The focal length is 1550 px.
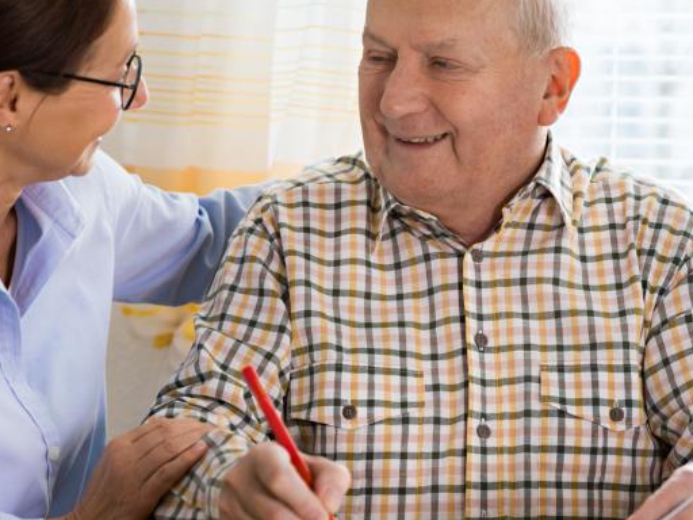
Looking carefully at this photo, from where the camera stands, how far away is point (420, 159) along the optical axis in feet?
6.34

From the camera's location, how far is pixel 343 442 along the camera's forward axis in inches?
74.1

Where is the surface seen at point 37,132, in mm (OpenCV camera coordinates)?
(-361, -149, 1830)

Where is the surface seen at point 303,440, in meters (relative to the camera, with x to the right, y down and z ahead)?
(-0.05, 0.22, 1.90)

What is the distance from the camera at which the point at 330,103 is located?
2539 mm

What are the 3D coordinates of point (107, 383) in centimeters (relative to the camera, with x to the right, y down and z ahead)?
(-41, 21, 265)

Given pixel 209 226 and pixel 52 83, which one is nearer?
pixel 52 83

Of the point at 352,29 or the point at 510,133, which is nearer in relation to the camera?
the point at 510,133

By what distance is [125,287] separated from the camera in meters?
2.16

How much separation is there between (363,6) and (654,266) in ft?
2.68

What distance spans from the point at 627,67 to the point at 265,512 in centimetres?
141

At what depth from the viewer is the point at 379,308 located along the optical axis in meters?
1.94

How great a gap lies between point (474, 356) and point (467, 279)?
0.33 feet

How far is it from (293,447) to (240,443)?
186mm

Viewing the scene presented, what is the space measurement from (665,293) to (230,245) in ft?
1.81

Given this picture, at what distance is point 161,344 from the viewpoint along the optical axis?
2.58 metres

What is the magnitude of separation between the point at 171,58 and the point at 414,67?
746 millimetres

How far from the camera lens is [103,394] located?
2.01 meters

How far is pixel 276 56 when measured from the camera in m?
2.56

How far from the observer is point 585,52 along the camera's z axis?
8.81 feet

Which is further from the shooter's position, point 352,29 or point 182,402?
point 352,29
